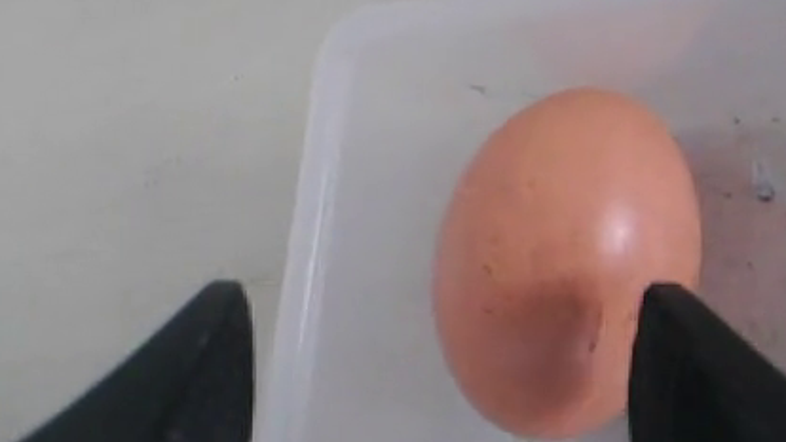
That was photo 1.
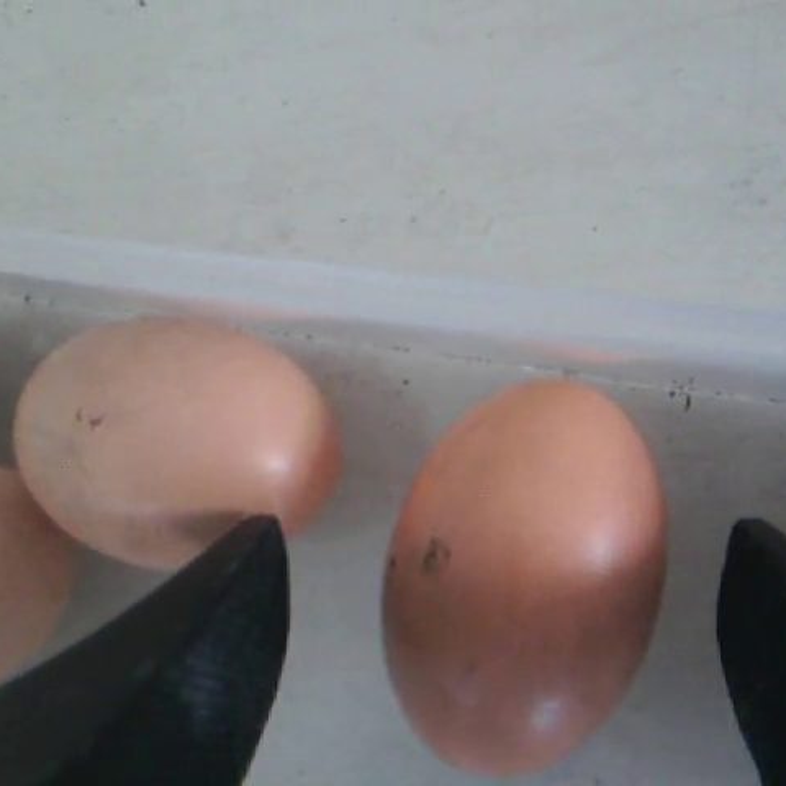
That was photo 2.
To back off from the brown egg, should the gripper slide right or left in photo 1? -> Left
